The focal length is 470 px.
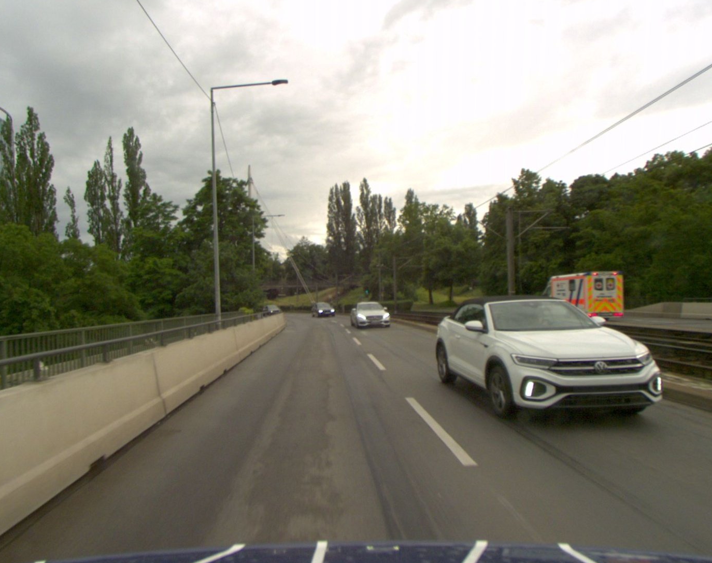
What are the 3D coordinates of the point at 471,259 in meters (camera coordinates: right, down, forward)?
(15.47, -2.79, 66.31)

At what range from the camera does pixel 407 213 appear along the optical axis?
7968 centimetres

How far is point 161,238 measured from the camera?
46.9 m

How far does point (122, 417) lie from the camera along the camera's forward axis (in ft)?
16.8

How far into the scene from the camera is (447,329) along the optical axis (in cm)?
803

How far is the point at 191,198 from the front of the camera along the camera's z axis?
183ft

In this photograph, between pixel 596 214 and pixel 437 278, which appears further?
pixel 437 278

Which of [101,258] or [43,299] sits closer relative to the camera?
[43,299]

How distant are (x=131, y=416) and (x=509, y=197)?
187 ft

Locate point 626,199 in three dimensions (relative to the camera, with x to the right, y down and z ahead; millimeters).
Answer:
(26910, -8115, 50023)

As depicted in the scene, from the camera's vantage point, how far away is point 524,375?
21.4 feet

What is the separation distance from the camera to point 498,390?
6.53 m

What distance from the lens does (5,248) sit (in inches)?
999

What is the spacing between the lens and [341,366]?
1170cm

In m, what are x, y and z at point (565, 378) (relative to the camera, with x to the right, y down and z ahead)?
(2.79, 1.32, 6.52)

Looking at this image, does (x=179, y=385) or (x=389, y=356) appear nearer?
(x=179, y=385)

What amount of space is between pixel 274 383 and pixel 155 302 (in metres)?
46.7

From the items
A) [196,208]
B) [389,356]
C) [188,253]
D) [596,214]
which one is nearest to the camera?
[389,356]

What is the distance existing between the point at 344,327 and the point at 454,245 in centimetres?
4084

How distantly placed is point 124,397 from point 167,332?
837 cm

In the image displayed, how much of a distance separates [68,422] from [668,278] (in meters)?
38.0

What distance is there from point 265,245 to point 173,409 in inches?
2142

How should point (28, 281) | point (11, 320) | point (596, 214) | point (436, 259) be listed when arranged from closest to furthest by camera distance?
point (11, 320) → point (28, 281) → point (596, 214) → point (436, 259)
